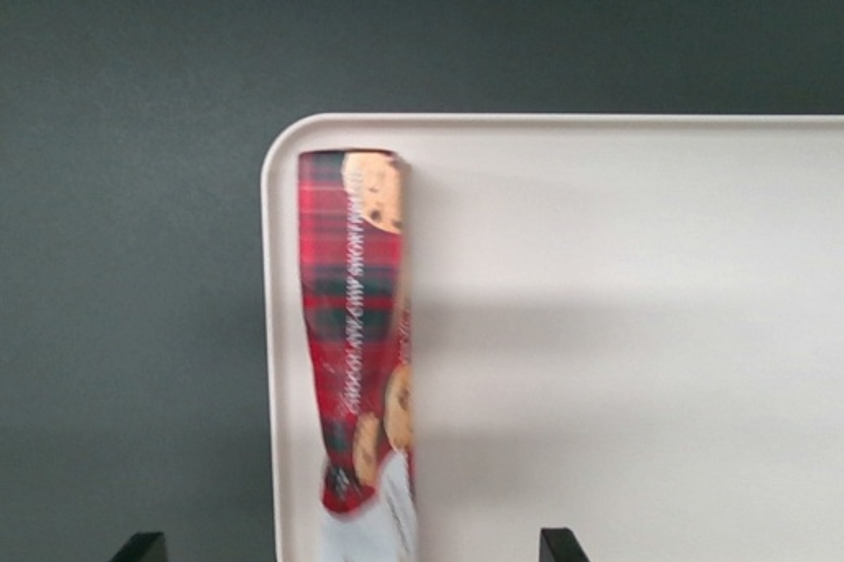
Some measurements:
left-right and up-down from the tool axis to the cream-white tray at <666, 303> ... right 0.153 m, up 0.038 m
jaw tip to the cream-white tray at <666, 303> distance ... 0.234 m
